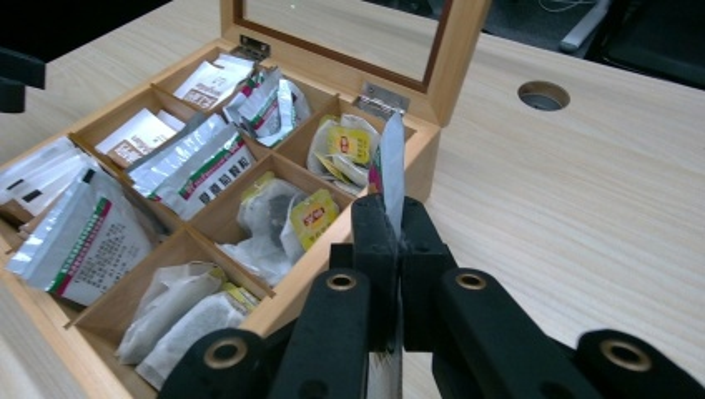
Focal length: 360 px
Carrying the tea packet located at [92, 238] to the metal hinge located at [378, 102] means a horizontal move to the right in the frame.
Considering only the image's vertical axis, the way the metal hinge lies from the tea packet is up.
